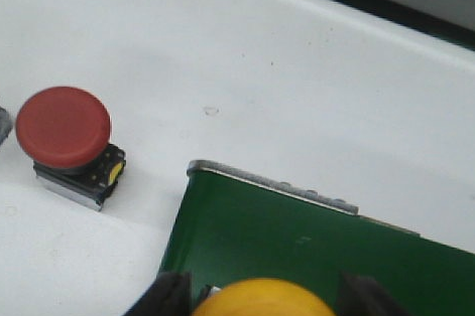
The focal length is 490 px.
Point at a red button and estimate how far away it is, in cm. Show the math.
Position in the image: (63, 121)
Edges: (63, 87), (63, 168)
Apparent span = 168 - 87 = 81 px
True span ≈ 3.6 cm
Depth = focal length × true span / apparent span = 490 × 3.6 / 81 = 21.8 cm
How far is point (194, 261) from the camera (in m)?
0.208
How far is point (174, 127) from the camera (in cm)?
29.9
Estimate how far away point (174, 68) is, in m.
0.312
